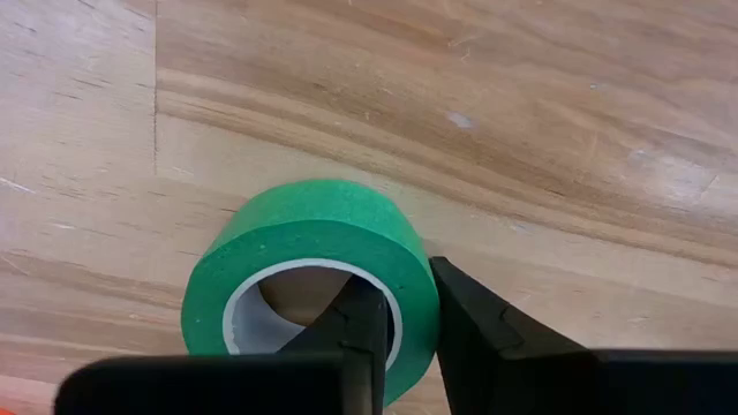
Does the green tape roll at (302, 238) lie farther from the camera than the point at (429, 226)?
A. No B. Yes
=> A
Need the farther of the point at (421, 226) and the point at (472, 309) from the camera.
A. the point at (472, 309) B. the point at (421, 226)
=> B
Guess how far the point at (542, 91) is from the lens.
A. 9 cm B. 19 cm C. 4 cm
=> A
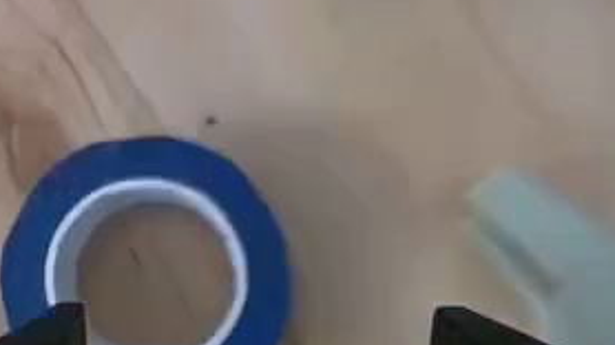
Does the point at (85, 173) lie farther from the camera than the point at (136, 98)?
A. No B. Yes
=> A
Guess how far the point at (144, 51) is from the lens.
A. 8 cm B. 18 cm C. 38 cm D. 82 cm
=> B
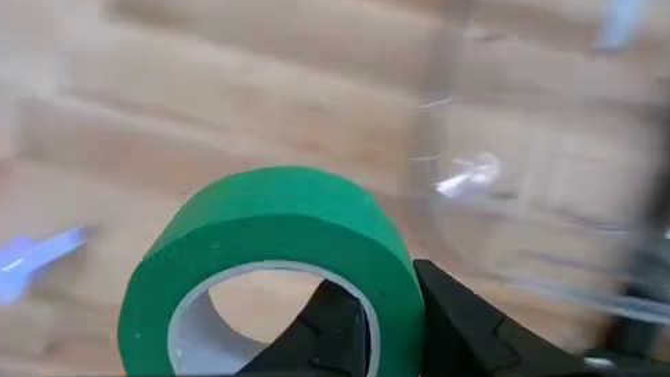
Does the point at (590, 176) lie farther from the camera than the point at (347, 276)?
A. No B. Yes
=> B
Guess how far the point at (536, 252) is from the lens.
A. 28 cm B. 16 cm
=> A
